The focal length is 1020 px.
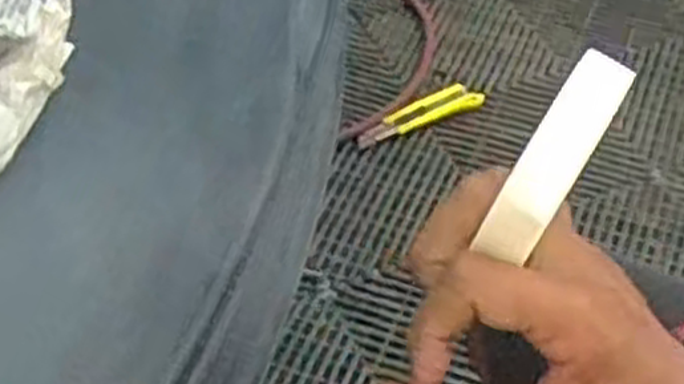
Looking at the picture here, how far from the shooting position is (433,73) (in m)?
1.269

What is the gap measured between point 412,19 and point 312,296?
448 mm

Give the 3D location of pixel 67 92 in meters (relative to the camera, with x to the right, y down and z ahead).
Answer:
(-0.086, -0.031, 0.331)

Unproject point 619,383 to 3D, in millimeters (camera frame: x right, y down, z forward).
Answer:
(91, 63, 327)

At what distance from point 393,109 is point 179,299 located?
872 millimetres

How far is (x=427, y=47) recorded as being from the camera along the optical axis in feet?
4.217

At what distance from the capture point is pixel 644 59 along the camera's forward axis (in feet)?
4.114

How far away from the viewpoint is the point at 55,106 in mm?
327

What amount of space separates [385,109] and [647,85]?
0.313 metres

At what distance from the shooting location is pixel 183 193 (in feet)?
1.199

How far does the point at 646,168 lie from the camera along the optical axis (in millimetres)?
1139

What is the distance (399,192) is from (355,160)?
62 mm

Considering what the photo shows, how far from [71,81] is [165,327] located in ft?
0.285

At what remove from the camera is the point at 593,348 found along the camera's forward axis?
0.326m

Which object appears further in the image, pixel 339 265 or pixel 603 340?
pixel 339 265

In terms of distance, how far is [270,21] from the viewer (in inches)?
17.00

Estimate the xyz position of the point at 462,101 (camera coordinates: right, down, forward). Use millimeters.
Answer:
(144, -107, 1212)

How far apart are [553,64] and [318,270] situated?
44.2 centimetres

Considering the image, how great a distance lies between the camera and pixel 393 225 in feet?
3.602
